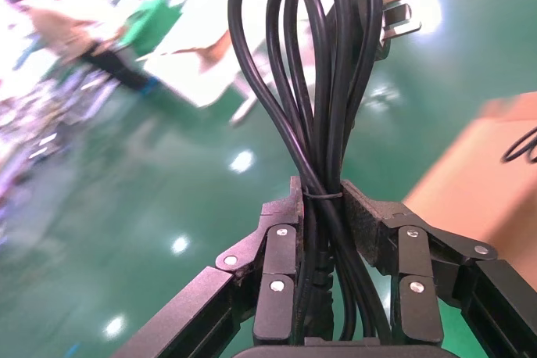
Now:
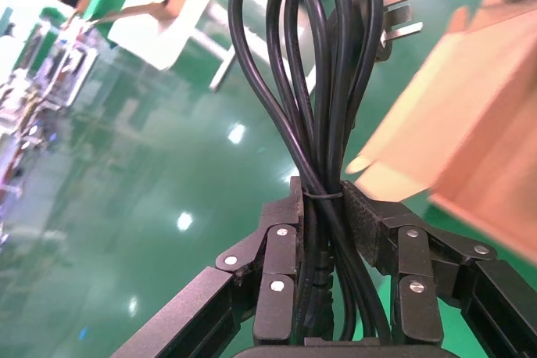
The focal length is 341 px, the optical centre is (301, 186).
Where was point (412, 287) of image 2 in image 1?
on the gripper
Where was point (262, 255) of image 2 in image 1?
on the gripper
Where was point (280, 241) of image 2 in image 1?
on the gripper
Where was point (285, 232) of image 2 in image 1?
on the gripper
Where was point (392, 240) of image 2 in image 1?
on the gripper
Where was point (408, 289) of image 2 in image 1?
on the gripper
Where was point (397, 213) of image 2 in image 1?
on the gripper
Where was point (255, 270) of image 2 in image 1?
on the gripper
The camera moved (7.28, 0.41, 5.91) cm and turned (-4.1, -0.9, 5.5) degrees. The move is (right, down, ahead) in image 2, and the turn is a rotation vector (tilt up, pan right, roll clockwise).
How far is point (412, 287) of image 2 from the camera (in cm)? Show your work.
In image 1: it moves with the camera, so can't triangulate
Depth ≈ 9.0 cm
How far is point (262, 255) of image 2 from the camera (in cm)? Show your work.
In image 1: it moves with the camera, so can't triangulate
Depth ≈ 11.2 cm
